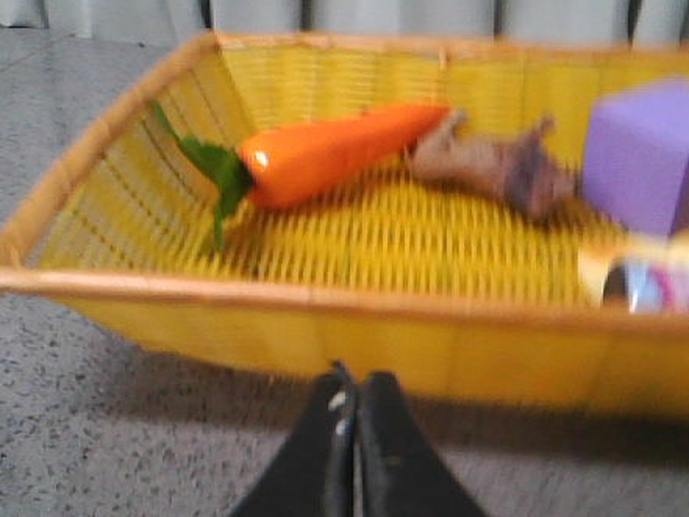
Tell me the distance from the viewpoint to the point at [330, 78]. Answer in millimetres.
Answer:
It's about 465 millimetres away.
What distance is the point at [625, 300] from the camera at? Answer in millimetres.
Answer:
Around 261 millimetres.
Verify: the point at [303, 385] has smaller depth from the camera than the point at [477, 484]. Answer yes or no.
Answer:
No
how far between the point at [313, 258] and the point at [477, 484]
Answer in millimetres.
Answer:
That's roughly 140 millimetres.
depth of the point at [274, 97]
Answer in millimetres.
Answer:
The point at [274, 97] sits about 472 millimetres away.
